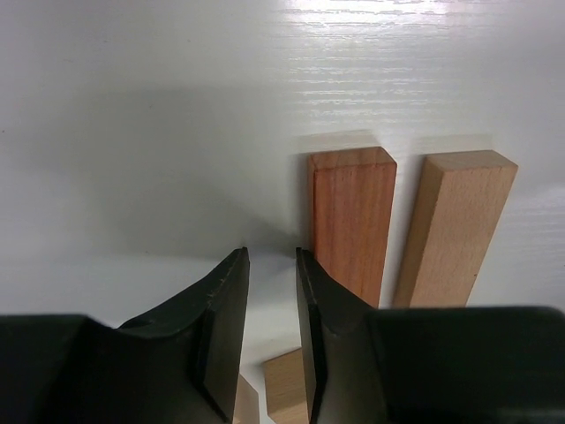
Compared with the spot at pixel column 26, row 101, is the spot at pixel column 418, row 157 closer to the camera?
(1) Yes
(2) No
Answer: (2) No
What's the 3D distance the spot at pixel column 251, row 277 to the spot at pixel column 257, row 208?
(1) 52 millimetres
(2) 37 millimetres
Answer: (2) 37 millimetres
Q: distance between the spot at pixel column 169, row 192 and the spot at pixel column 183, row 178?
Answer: 8 millimetres
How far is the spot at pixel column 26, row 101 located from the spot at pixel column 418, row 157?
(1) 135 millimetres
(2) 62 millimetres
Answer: (1) 135 millimetres
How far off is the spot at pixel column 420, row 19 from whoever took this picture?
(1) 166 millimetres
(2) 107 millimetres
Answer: (2) 107 millimetres
